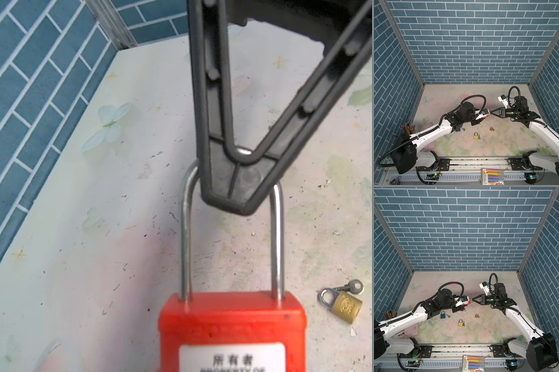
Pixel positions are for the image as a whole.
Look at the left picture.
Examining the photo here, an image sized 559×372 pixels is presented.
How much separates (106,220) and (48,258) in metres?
0.102

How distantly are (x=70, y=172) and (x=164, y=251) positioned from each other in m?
0.270

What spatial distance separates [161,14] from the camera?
0.702m

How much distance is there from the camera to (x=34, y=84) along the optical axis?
0.613 m

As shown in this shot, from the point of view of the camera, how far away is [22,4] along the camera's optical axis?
0.603m

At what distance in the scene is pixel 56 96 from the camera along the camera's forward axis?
0.648 metres

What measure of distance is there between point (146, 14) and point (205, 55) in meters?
0.715

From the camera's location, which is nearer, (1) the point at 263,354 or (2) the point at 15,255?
(1) the point at 263,354

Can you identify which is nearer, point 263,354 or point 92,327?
point 263,354

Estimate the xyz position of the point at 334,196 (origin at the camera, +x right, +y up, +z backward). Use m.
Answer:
(0.161, -0.011, -0.308)

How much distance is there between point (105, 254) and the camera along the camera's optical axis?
0.427 metres

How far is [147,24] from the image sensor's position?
735mm

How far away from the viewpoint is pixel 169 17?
70.2cm

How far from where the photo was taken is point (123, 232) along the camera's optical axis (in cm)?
43.1

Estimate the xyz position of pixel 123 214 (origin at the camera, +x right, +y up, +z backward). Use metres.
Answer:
(-0.086, -0.041, -0.451)

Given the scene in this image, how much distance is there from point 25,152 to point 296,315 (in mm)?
613

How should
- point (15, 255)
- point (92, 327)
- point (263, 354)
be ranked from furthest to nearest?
1. point (15, 255)
2. point (92, 327)
3. point (263, 354)

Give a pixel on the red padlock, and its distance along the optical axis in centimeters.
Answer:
(233, 326), 7.4 centimeters
